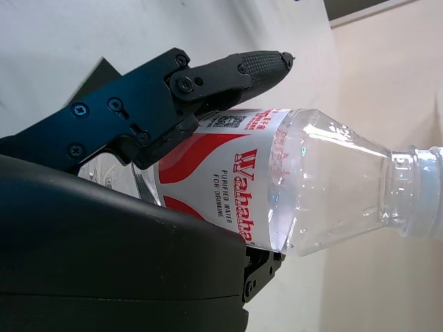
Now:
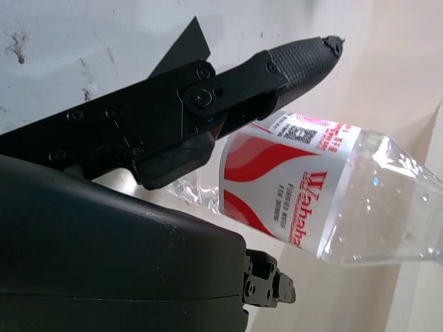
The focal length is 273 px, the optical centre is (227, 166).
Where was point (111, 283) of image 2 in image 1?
on the gripper
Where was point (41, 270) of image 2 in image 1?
on the gripper
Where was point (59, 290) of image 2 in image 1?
on the gripper
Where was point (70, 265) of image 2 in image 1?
on the gripper
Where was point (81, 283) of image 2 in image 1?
on the gripper
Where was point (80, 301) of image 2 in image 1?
on the gripper
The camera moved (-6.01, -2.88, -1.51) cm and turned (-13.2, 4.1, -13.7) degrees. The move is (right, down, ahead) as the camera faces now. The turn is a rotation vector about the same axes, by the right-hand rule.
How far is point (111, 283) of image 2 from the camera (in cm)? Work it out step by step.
Match in image 1: it moves with the camera, so can't triangulate
Estimated depth ≈ 5.6 cm
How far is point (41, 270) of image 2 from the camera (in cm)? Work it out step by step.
Match in image 1: it moves with the camera, so can't triangulate
Estimated depth ≈ 4.9 cm
